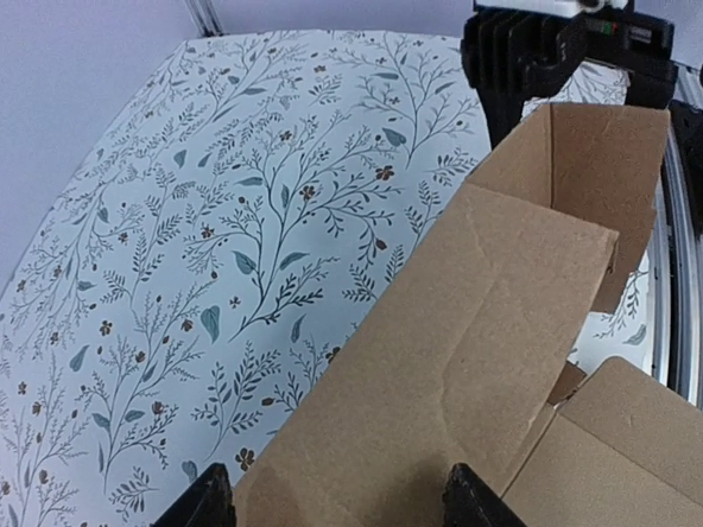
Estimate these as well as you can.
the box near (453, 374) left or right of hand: Right.
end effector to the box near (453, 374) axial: 2.3 centimetres.
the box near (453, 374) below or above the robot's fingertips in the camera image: Above.
